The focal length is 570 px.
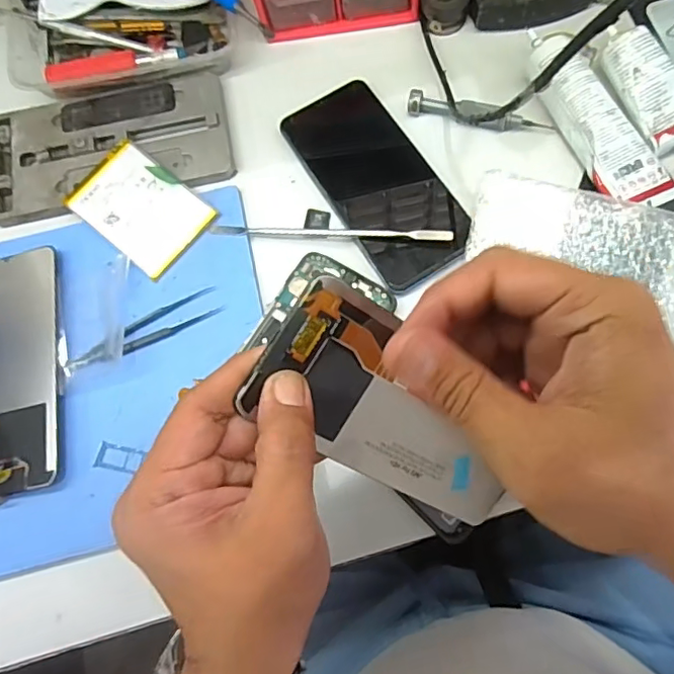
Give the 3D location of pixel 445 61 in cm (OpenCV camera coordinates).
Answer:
(8.5, -21.3, 41.9)

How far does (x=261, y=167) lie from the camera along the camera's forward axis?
42.4 centimetres

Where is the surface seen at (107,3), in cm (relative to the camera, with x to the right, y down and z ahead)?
(-17.2, -25.5, 43.9)

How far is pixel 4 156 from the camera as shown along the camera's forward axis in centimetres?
44.0

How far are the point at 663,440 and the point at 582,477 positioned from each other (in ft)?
0.088

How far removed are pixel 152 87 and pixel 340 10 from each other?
0.157 m

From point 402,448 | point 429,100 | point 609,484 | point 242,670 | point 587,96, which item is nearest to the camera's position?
point 609,484

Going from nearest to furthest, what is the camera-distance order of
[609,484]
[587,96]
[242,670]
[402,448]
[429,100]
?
[609,484], [242,670], [402,448], [587,96], [429,100]

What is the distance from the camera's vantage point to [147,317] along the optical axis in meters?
0.394

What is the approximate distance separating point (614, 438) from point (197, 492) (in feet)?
0.497

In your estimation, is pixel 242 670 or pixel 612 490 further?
pixel 242 670

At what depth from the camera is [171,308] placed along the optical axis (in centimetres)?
39.5

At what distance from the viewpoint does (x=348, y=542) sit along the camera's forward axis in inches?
13.54

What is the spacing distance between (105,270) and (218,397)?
209 mm

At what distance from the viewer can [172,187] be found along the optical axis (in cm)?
41.0

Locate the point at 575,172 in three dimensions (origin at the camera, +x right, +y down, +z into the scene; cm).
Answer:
(17.4, -12.0, 39.1)

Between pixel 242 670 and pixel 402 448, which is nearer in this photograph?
pixel 242 670

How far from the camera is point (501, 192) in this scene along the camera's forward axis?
369 millimetres

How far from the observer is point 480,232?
372 mm

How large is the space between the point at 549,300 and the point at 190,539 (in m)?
0.155

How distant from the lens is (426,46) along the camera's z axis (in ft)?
1.388

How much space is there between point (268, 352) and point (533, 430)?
117mm

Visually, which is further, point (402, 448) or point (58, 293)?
point (58, 293)
